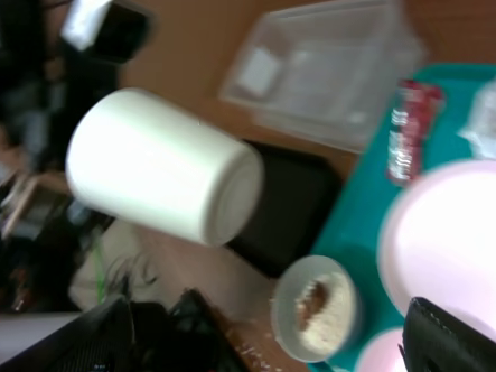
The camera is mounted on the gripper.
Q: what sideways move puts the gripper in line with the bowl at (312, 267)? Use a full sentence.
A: The off-center distance of the bowl at (312, 267) from the gripper centerline is 57 mm to the right.
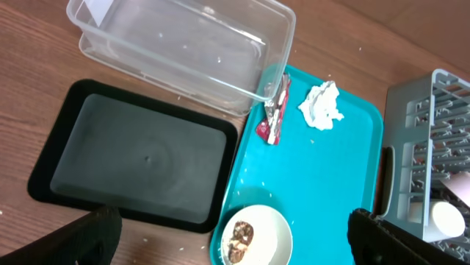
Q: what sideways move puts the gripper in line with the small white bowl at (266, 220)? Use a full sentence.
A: The off-center distance of the small white bowl at (266, 220) from the gripper centerline is 54 mm to the right.
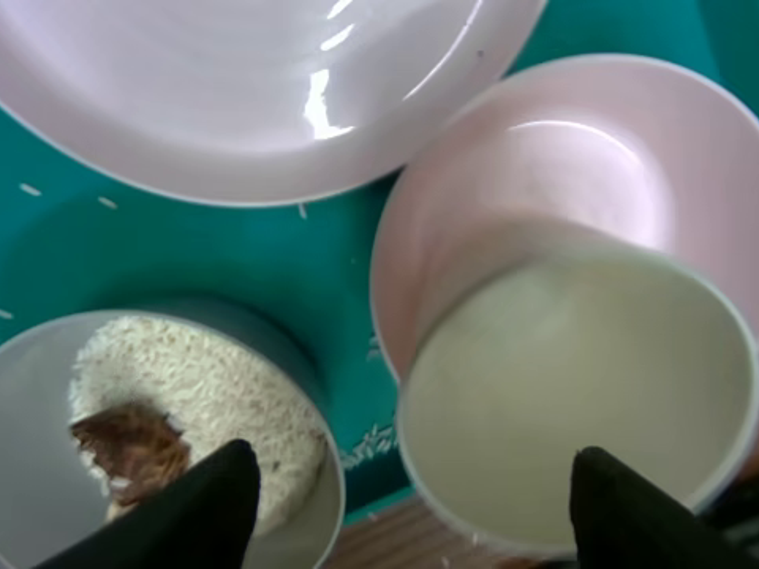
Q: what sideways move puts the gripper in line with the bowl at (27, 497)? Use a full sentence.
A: The off-center distance of the bowl at (27, 497) from the gripper centerline is 131 mm to the left.
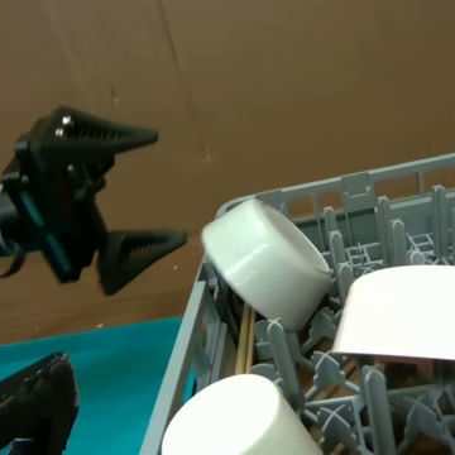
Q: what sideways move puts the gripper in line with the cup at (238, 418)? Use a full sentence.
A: The off-center distance of the cup at (238, 418) from the gripper centerline is 13 mm to the left.
